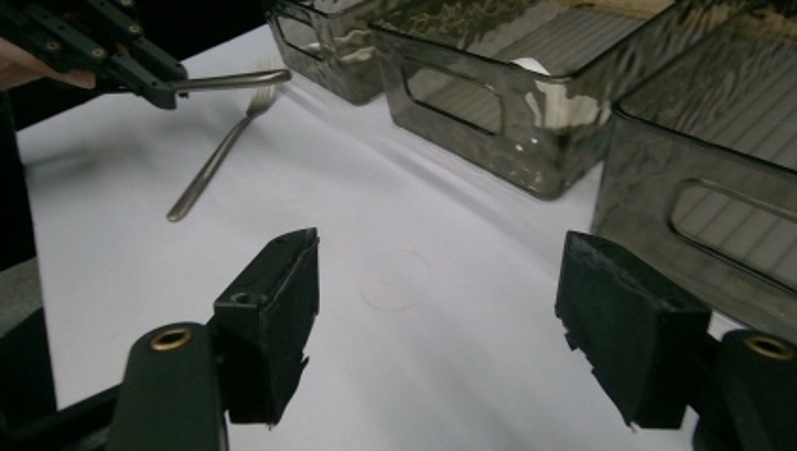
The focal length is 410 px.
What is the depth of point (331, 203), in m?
0.271
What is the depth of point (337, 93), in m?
0.365
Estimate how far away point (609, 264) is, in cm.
8.0
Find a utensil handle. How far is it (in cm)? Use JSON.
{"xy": [192, 192], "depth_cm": 30.7}
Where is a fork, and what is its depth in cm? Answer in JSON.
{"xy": [264, 96], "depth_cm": 39.0}
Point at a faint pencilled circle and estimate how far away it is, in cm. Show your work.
Pixel: (397, 275)
Edges: (359, 280), (431, 280)
Size in the image = 431 − 359 = 72 px
True size ≈ 3.9 cm
Distance from the camera = focal length × true size / size in the image = 410 × 3.9 / 72 = 22.2 cm
